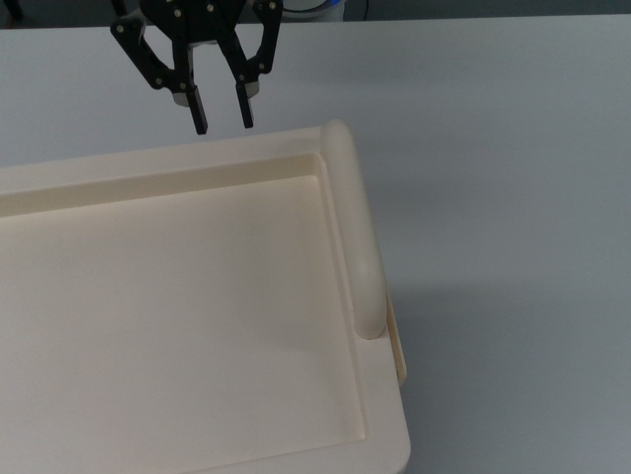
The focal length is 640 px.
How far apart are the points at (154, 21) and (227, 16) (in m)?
0.057
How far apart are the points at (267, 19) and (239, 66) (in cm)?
4.4
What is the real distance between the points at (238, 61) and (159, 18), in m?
0.067
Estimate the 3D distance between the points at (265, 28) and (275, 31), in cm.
0.8
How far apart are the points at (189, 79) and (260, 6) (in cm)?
8.5
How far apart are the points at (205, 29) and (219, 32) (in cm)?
1.3
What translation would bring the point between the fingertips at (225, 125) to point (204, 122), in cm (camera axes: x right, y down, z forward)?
-1.9, -0.3, 0.0
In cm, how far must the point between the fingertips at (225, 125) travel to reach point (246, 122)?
2.3
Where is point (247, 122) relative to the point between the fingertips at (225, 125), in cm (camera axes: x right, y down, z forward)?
2.1, 0.0, -1.1
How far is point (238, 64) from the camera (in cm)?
51.8
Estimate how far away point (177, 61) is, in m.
0.509
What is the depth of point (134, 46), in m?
0.505
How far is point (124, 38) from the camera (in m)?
0.501
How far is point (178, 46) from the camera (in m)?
0.503
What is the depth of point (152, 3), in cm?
49.1
